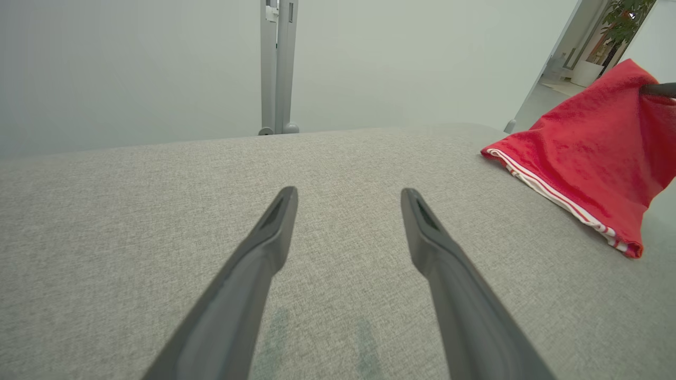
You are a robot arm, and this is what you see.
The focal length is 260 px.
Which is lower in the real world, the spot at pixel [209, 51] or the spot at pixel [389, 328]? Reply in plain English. The spot at pixel [389, 328] is lower.
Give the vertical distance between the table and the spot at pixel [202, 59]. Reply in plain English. Its height is 0.7 in.
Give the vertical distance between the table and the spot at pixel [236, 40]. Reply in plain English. Its height is 2.2 in.
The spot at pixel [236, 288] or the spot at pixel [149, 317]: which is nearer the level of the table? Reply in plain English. The spot at pixel [149, 317] is lower.
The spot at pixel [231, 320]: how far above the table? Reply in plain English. It's 3.3 in up.
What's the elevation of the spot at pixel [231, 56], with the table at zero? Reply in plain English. Its height is 1.0 in.
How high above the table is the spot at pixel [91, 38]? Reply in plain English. Its height is 1.8 in.
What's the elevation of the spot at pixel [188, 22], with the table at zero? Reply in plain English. It's 3.1 in up.
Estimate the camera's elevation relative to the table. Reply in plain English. The camera is at 5.8 in.
